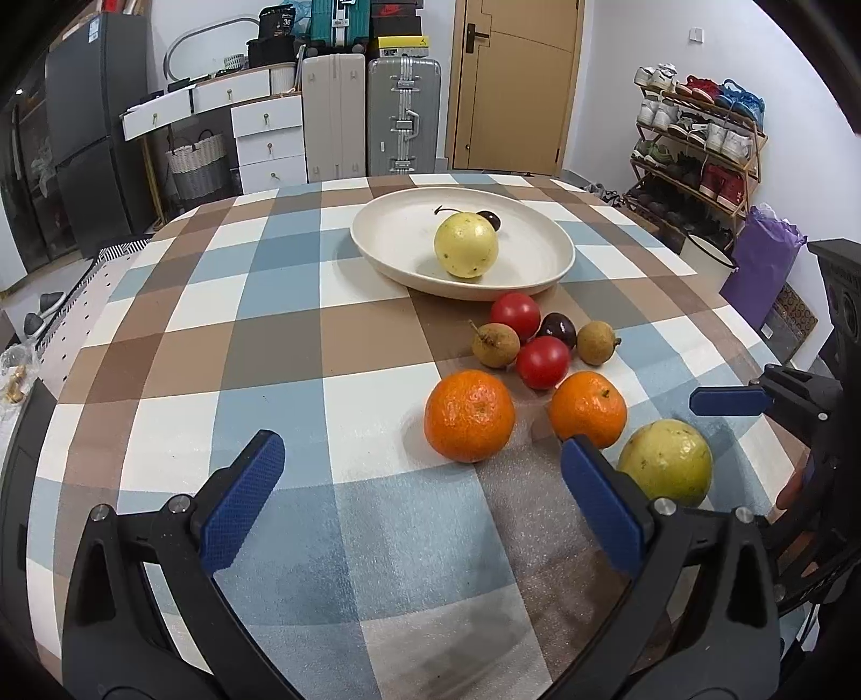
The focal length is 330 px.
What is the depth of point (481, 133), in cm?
189.9
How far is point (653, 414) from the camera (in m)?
0.170
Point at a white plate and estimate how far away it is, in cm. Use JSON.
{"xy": [396, 227], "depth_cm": 31.1}
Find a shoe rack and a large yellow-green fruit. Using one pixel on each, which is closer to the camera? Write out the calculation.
Shoe rack: pixel (641, 173), depth ≈ 140.2 cm
Large yellow-green fruit: pixel (464, 242), depth ≈ 22.5 cm
Comparison: 22.5 < 140.2
Answer: large yellow-green fruit
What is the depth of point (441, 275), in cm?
25.8
